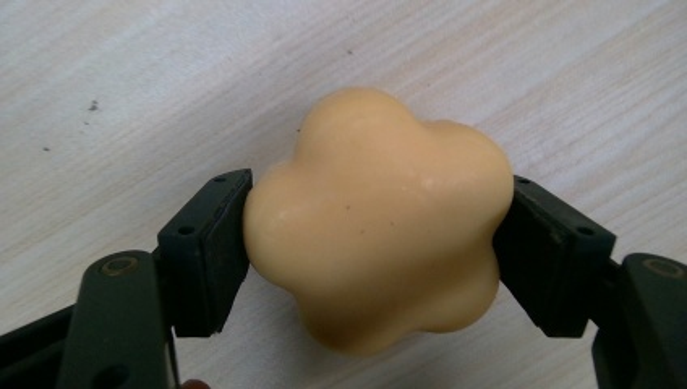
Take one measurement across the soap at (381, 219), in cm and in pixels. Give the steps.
Physical size ≈ 5.7 cm
Edge pixels: (330, 348), (421, 122)
Apparent size = √((421 − 330)² + (348 − 122)²) = 244 px
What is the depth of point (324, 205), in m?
0.075
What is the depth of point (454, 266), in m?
0.082
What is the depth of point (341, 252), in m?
0.076
